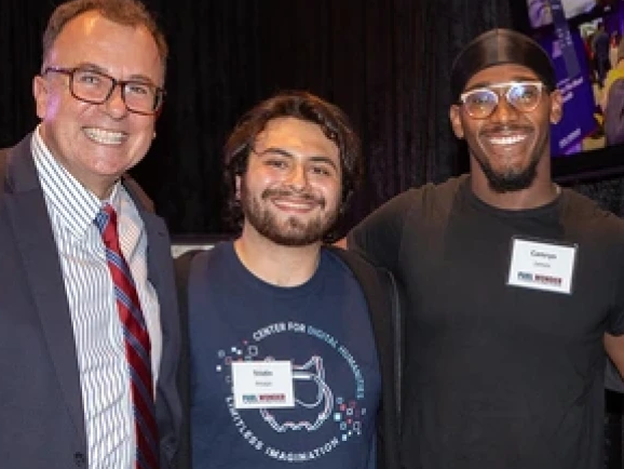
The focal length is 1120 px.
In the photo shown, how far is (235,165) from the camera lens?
2.56 meters

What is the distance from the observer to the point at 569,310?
8.67ft

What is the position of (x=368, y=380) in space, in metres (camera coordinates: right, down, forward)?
(0.12, 0.31, 2.39)

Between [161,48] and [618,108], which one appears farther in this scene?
[618,108]

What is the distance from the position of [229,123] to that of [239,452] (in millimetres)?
5770

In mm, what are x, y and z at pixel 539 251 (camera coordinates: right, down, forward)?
(551, 40, 2692)

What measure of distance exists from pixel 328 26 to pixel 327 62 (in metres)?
0.22

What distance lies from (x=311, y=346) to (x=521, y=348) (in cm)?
57

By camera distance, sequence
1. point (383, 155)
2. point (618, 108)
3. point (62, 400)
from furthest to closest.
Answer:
point (383, 155) > point (618, 108) > point (62, 400)

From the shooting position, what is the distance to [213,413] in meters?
2.30

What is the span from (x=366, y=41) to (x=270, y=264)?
4338 millimetres

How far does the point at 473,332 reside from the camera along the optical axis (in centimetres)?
265

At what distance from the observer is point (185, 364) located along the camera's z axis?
2308 mm

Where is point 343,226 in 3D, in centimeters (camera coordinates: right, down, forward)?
(19, -5, 667)

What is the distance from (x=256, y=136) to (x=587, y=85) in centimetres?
187

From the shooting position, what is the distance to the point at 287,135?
2.47 meters

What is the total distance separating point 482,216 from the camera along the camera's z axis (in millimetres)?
2795

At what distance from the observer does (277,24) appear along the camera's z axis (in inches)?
308

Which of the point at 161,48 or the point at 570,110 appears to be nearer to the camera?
the point at 161,48

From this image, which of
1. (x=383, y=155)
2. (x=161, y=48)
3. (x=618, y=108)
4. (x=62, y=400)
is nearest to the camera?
(x=62, y=400)

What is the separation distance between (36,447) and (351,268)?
85 centimetres

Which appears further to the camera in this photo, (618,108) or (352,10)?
(352,10)

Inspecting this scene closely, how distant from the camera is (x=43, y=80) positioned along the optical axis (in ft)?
7.53
